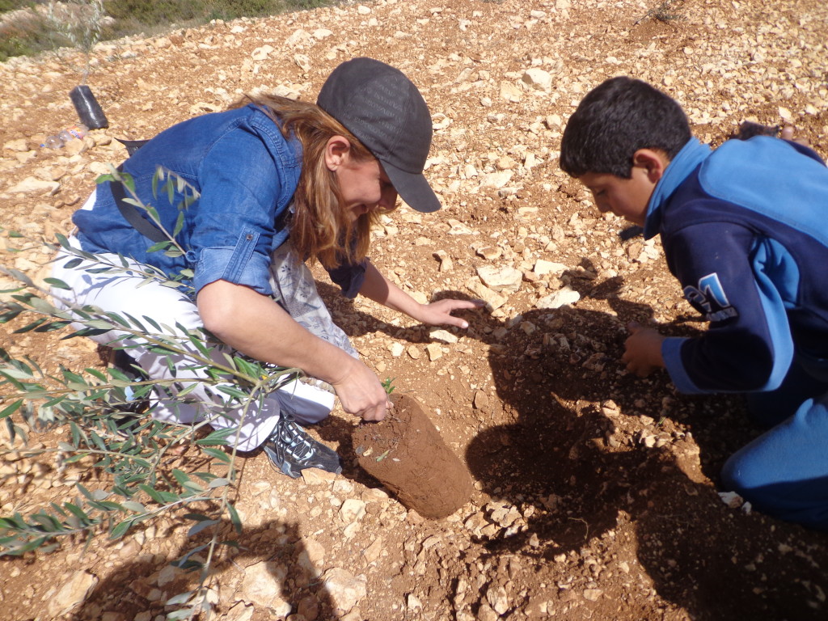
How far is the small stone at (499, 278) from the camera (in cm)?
284.6
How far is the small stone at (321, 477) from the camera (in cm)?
208.8
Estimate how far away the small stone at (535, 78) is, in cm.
416.8
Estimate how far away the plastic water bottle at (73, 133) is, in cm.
423.8
